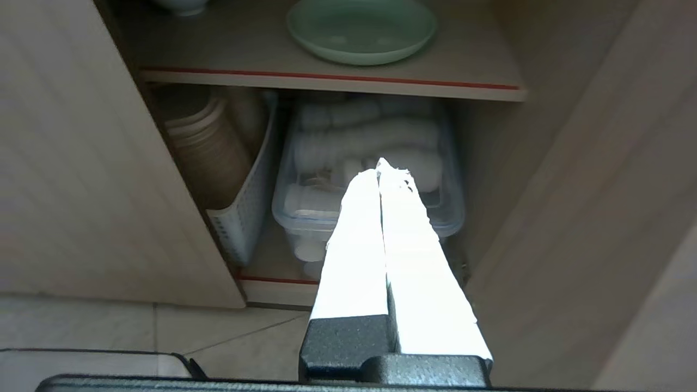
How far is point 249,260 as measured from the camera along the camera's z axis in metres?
0.736

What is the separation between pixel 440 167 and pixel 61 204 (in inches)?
22.97

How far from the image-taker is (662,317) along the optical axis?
0.780 ft

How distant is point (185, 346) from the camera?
71.0 centimetres

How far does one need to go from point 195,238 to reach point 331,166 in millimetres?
262

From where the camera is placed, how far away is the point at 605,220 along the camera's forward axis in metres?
0.287

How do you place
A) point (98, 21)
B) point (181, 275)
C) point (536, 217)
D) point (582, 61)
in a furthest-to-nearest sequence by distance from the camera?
point (181, 275) > point (536, 217) > point (582, 61) > point (98, 21)

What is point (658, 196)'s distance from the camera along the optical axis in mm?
238

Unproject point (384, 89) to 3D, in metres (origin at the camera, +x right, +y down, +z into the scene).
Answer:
(0.043, -0.135, 0.433)

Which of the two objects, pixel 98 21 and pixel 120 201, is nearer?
pixel 98 21

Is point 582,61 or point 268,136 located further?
point 268,136

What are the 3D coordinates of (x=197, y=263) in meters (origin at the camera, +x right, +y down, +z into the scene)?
(-0.244, 0.104, 0.563)

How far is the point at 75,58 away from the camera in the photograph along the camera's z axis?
0.293 metres

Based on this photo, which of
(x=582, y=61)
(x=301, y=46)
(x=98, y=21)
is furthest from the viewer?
(x=301, y=46)

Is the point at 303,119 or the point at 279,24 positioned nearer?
the point at 279,24

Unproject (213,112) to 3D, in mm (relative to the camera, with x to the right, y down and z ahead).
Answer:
(-204, -129, 525)

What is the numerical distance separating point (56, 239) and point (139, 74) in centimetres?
37.1

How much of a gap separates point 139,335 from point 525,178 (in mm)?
776

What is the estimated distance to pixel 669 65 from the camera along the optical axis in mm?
229

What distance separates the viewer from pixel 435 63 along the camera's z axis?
45.4cm

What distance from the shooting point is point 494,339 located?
49.1cm

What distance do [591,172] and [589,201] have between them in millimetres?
25

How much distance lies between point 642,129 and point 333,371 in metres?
0.294
